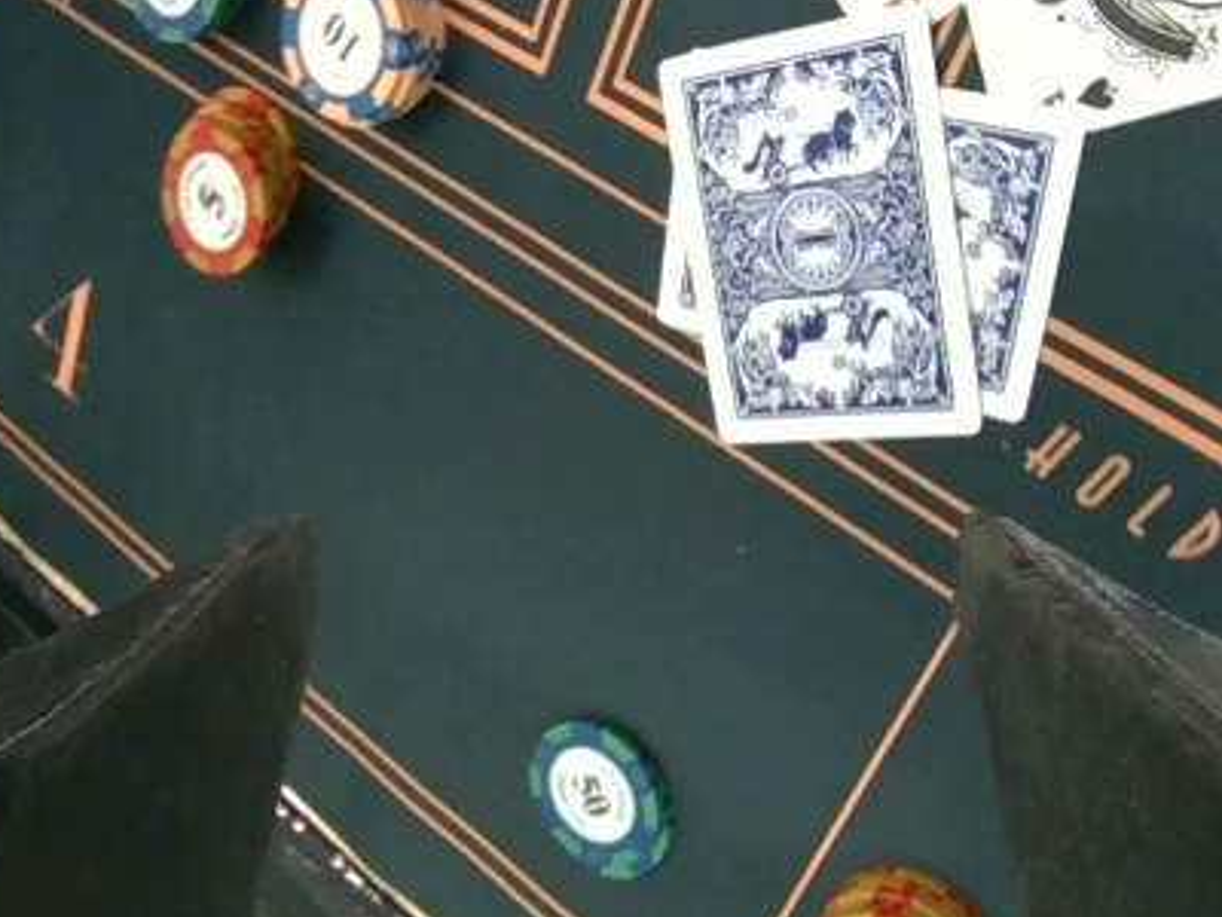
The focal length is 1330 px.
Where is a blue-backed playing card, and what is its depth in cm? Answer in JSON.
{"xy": [808, 139], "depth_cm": 28.1}
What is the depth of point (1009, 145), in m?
0.26
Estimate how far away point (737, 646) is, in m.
0.32
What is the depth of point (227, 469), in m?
0.41
